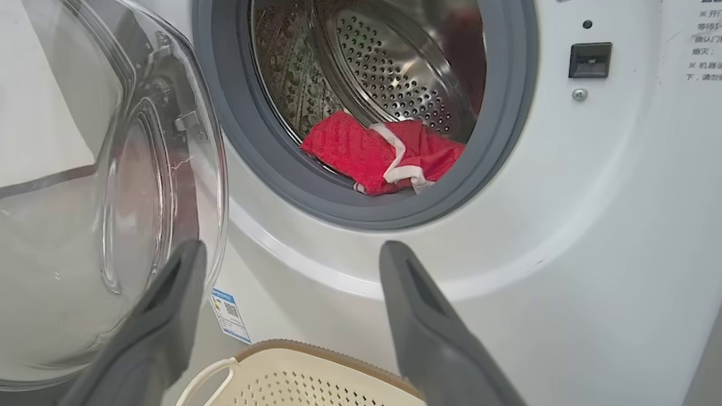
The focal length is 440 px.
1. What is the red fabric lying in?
A washing machine drum
2. Tell me by how much the small blue label at (x=228, y=312) is farther from the camera than point (x=232, y=4). In cm, please. Use a full sentence.
Relative to point (x=232, y=4), the small blue label at (x=228, y=312) is further back by 23.1 cm.
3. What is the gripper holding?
The gripper isn't holding anything.
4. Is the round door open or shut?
Wide open
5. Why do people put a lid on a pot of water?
A lid traps heat, so the water boils faster.
6. Which one is closer to the lens, the drum at (x=404, y=17) or point (x=718, y=220), in this image? Use a full sentence.
Comparing the drum at (x=404, y=17) and point (x=718, y=220), the smaller distance from the camera belongs to point (x=718, y=220).
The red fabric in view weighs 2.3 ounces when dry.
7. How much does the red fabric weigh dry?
It weighs 2.3 ounces when dry.
